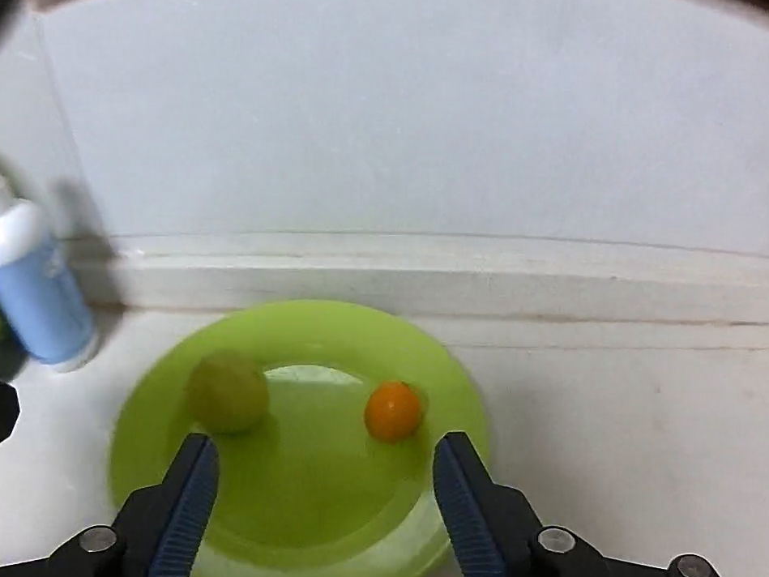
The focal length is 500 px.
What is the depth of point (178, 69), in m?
0.28
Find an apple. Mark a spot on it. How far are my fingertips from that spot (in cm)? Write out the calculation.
Where the fingertips would meet: pixel (328, 445), depth ≈ 12.9 cm
Apple: pixel (229, 391), depth ≈ 27.2 cm
Forward = object depth − fingertip depth = 27.2 − 12.9 = 14.3 cm
Right of the fingertips ≈ -5.4 cm
Down from the fingertips ≈ 1.0 cm
Straight-line distance = √(forward² + right² + down²) = √(14.3² + (-5.4)² + 1.0²) = 15.3 cm
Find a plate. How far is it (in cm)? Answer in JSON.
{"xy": [318, 546], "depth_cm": 24.0}
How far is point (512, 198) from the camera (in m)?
0.31
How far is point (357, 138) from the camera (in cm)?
29.7
